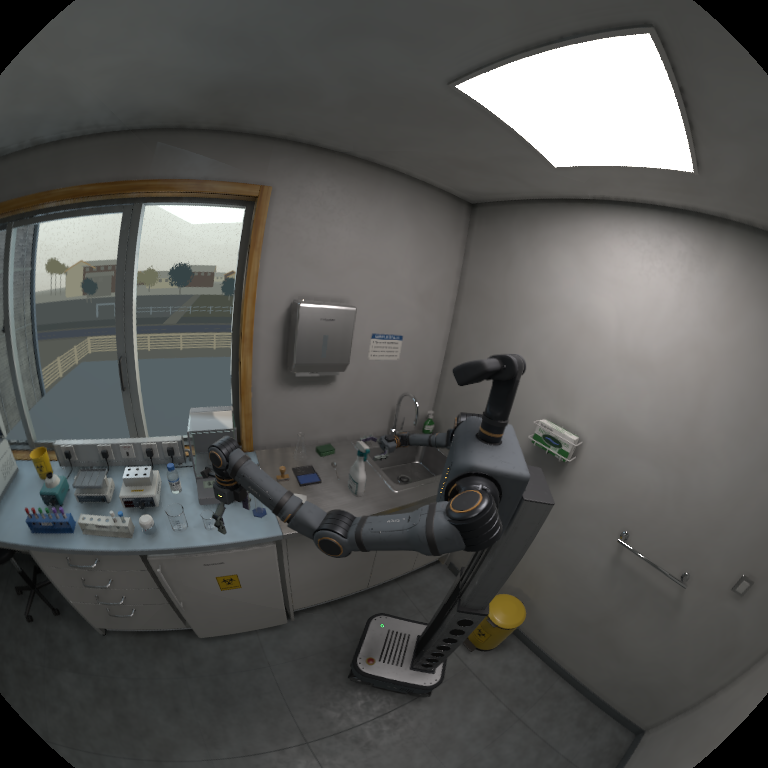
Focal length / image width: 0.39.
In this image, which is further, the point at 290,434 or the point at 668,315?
the point at 290,434

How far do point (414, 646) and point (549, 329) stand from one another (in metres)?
1.753

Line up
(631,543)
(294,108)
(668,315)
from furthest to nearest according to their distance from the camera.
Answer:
(631,543), (668,315), (294,108)

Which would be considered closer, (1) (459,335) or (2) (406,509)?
(2) (406,509)

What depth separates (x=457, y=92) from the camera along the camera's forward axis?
560 mm

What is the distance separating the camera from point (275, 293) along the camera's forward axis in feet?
4.167

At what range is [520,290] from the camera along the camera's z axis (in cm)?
141.4

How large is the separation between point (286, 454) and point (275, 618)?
96.3 cm

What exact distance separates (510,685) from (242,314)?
250.3cm

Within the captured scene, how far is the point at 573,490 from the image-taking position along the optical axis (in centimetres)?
117.3

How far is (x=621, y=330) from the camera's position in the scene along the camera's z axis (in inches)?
38.21

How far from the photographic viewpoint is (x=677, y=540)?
2.221 ft

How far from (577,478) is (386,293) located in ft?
4.502

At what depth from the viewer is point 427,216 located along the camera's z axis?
150.9cm

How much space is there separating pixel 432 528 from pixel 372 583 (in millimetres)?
1438

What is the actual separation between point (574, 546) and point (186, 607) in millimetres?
1904

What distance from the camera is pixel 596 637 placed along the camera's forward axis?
87.3cm

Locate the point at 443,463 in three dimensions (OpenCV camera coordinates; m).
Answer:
(0.373, 0.499, 1.794)

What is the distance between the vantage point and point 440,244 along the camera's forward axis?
1.622 meters

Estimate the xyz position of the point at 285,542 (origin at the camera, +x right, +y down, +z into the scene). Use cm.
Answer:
(-41.1, 66.1, 107.2)

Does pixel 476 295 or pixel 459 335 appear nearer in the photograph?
pixel 476 295

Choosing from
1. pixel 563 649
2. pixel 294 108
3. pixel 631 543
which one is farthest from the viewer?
pixel 563 649

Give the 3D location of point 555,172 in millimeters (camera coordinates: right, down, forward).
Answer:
(722, -891, 880)
